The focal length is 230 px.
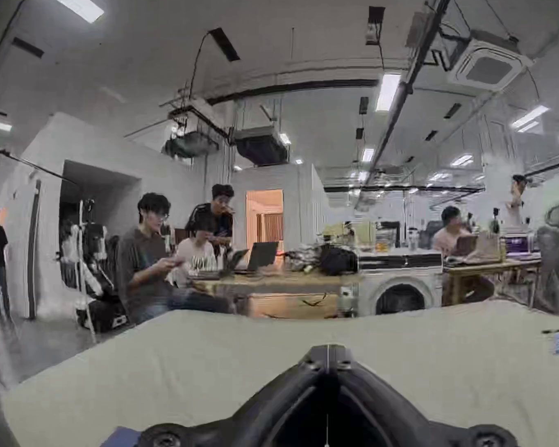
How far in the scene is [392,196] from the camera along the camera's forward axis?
786.6 cm

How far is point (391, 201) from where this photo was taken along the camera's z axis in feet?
25.730

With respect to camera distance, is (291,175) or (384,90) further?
(291,175)

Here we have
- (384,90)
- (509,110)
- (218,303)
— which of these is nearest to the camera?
(218,303)

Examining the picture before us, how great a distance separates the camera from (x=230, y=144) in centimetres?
590.0

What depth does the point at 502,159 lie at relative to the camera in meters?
4.200

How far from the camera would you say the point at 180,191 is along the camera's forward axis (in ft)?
18.668

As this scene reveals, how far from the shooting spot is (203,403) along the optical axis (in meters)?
0.438

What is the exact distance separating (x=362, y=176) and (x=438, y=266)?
7.505 m

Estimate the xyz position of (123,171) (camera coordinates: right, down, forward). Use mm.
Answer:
(-3168, -1089, 4061)

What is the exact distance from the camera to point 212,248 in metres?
2.187

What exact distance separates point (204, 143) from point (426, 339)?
6011 mm

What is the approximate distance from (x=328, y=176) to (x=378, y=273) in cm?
730.9

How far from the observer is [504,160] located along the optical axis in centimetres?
417.7

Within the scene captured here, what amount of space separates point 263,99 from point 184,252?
19.892 feet

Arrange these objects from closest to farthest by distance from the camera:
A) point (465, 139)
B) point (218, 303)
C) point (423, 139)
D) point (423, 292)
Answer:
point (423, 292) → point (218, 303) → point (465, 139) → point (423, 139)

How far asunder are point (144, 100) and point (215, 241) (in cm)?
619.7

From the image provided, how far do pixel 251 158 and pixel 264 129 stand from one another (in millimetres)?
1087

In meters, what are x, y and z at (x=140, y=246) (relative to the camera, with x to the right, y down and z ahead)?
(-0.971, 0.135, 1.455)

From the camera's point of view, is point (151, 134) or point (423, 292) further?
point (151, 134)

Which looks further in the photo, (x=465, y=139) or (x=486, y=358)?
(x=465, y=139)

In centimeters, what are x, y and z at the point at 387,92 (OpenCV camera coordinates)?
(170.7, -229.4, 329.9)

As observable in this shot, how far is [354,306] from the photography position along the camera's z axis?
1.410 m
